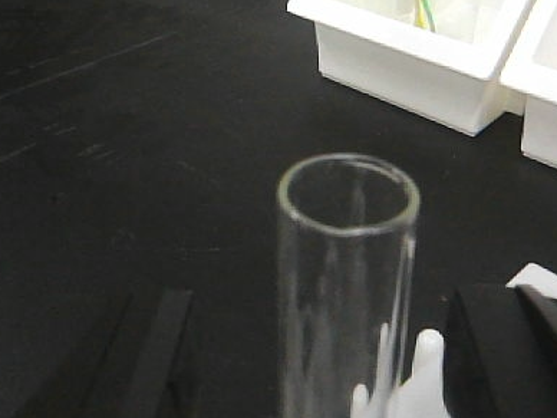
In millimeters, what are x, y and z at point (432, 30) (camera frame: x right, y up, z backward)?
(115, 133, -519)

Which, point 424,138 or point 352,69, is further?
point 352,69

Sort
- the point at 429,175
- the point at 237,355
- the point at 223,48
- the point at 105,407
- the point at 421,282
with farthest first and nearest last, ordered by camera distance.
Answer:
the point at 223,48, the point at 429,175, the point at 421,282, the point at 237,355, the point at 105,407

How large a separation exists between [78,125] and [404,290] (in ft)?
1.40

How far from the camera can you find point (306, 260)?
11.7 centimetres

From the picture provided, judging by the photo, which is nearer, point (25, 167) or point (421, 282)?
point (421, 282)

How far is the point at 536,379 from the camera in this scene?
0.09m

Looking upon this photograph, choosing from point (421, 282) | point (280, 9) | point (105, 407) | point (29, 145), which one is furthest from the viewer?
point (280, 9)

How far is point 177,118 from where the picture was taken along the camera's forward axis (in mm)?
513

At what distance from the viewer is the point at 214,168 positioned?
460 millimetres

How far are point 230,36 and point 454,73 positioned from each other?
0.26m

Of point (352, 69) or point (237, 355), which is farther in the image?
point (352, 69)

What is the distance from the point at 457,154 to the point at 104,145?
235mm

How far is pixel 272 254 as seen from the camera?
389 mm

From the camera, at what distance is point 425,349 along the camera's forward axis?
0.758ft

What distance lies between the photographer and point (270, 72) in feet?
1.85

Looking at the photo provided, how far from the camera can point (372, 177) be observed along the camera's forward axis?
0.13 meters

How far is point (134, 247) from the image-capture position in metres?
0.40

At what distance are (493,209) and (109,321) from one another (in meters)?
0.34

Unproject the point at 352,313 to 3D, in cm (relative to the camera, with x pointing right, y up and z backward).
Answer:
(1.2, -1.7, -12.1)

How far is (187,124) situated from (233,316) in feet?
0.63

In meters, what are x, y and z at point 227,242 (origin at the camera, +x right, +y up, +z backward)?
(-0.028, -0.018, -0.402)

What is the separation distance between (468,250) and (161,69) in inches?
12.04
